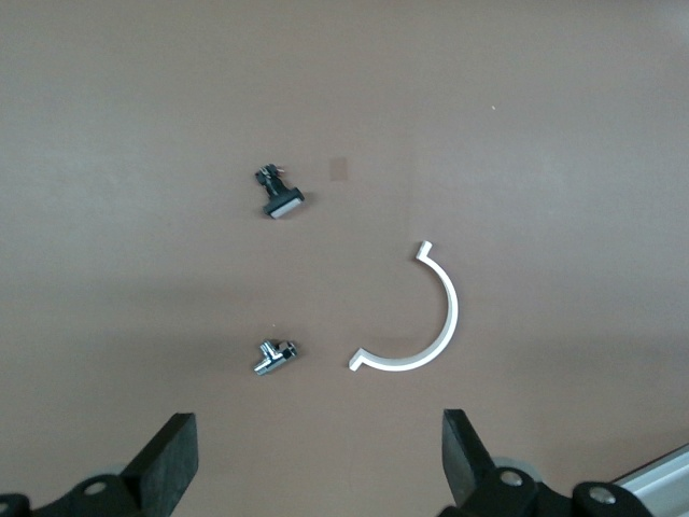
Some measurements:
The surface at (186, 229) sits 21.5 in from the camera.
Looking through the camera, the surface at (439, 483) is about 22.7 in away.
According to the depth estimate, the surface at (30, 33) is 20.7 in from the camera.
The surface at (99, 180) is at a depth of 21.3 in.
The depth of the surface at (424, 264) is 21.6 in.
